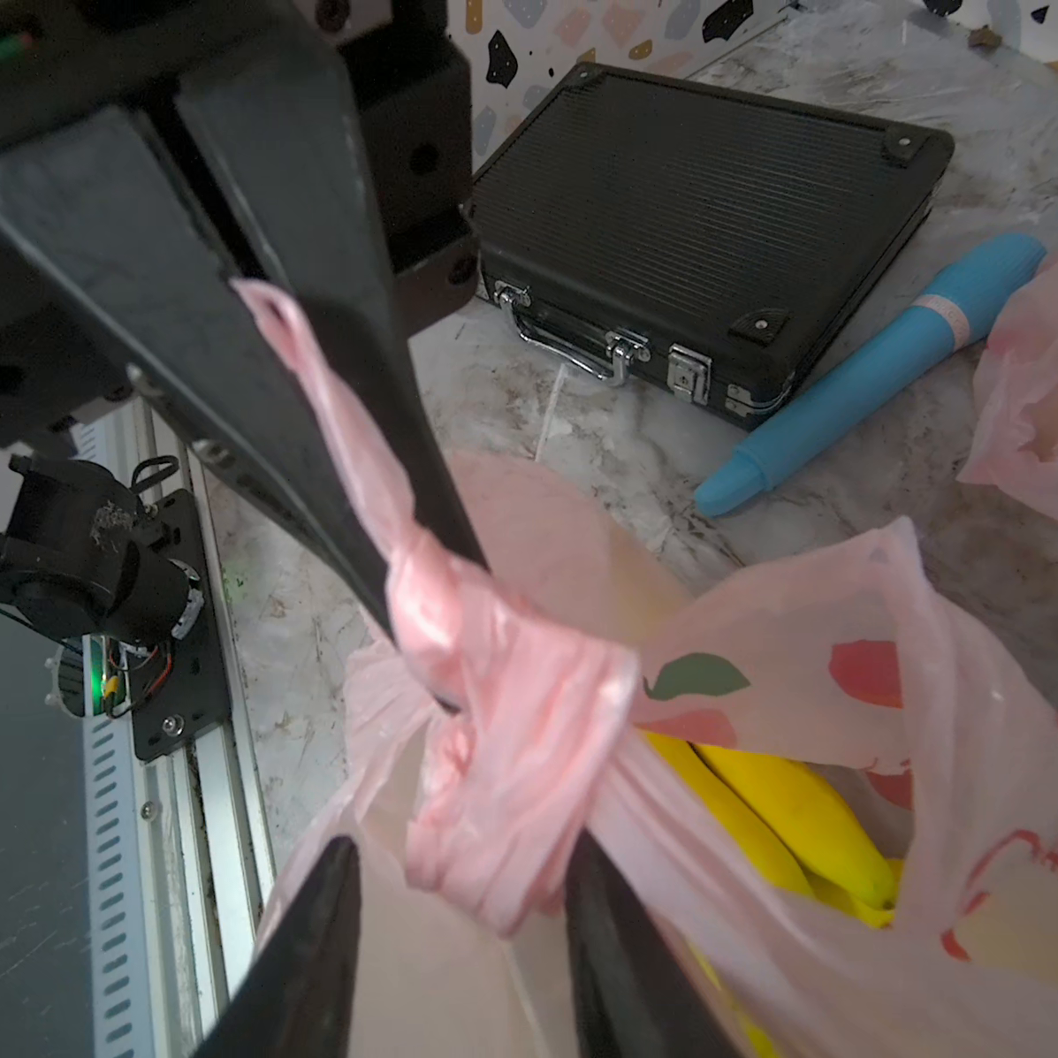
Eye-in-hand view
[request] how wide the black ribbed case at [692, 223] is?
[reply] 29.4 centimeters
[request] Give the depth of the black ribbed case at [692, 223] relative to the camera.
[reply] 39.5 centimeters
